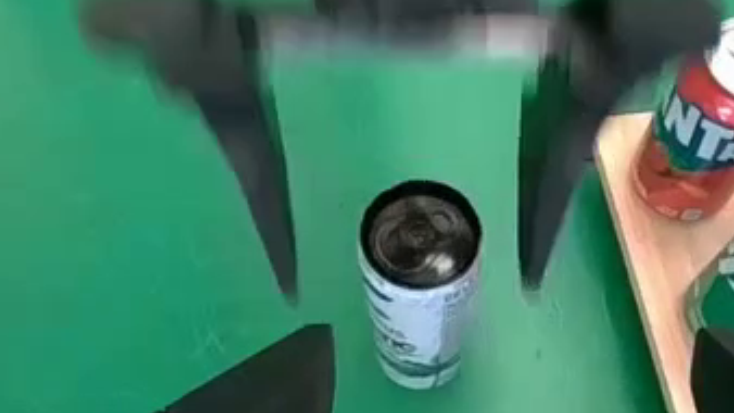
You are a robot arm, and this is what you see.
Input: the depth at the point at (359, 94)?
A: 31.7 cm
B: 54.1 cm
C: 18.5 cm
Output: B: 54.1 cm
Input: Report the depth value at the point at (567, 281).
A: 73.9 cm
B: 46.0 cm
C: 28.6 cm
Output: B: 46.0 cm
Input: Next: depth of the point at (187, 144) minus depth of the point at (563, 201).
A: 29.7 cm
B: 14.7 cm
Output: A: 29.7 cm
Input: From this vantage point, how far off is the point at (105, 188)?
A: 13.8 cm
B: 51.1 cm
C: 26.6 cm
Output: B: 51.1 cm
Input: depth check: the point at (20, 185) vs the point at (313, 390), which is farther
A: the point at (313, 390)
B: the point at (20, 185)
Output: B: the point at (20, 185)
